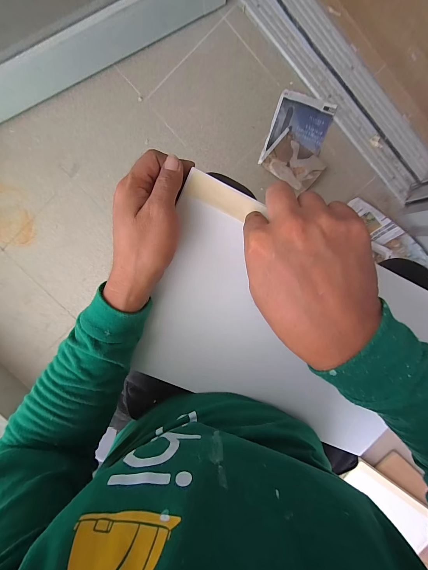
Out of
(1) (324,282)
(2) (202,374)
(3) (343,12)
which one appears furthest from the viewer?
(3) (343,12)

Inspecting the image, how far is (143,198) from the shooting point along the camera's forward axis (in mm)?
224

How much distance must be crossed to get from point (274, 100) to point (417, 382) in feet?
2.608

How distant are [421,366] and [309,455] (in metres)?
0.184

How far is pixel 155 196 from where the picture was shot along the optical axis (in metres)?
0.218

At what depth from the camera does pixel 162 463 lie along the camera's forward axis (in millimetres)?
215

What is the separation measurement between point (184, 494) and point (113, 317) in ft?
0.499

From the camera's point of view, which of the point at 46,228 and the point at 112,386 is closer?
the point at 112,386

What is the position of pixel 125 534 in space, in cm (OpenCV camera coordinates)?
(-5.7, 16.0, 16.3)

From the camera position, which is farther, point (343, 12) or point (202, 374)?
point (343, 12)

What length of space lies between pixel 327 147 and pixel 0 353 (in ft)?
3.789

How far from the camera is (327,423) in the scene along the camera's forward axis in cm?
40.1

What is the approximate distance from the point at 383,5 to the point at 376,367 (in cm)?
95.5

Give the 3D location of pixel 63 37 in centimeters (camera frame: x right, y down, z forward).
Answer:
(-34.0, -56.1, 57.6)

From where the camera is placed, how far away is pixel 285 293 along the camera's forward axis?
171 mm

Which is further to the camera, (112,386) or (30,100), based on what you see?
(30,100)

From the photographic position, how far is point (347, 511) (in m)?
0.212

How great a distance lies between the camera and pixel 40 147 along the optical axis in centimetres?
72.1

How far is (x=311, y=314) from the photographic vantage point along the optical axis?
16.5 centimetres

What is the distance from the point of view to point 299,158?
0.718m

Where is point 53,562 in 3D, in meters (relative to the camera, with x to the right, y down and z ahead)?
(-0.092, 0.158, 0.145)

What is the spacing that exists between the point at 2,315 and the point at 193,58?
3.013 feet

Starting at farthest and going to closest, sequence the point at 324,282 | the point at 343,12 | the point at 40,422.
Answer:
the point at 343,12
the point at 40,422
the point at 324,282
